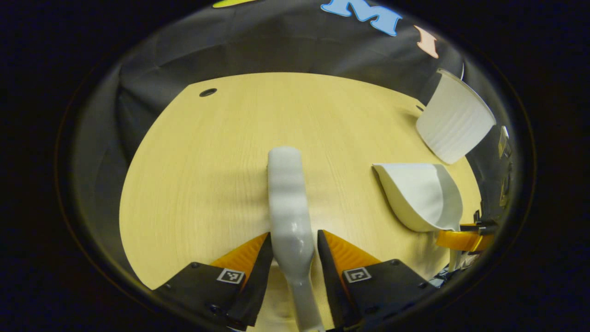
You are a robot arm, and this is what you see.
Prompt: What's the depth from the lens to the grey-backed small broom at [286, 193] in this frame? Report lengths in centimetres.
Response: 13.2 centimetres

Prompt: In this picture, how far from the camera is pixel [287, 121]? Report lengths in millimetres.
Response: 278 millimetres

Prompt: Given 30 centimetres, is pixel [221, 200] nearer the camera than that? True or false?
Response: True

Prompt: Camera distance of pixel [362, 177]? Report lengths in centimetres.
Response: 22.3 centimetres

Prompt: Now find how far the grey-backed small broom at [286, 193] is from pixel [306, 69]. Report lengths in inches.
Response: 22.1 inches

